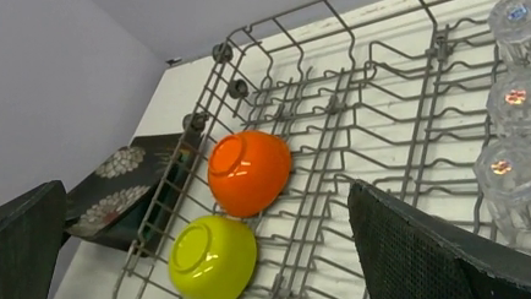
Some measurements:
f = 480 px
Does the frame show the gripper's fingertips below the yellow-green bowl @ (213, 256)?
No
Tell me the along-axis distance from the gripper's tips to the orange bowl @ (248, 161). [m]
0.245 meters
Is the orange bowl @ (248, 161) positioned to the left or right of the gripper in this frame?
Right
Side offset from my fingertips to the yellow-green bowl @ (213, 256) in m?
Right: 0.007 meters
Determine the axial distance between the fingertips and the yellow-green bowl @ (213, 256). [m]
0.137 meters
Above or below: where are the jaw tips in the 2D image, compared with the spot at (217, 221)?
Above
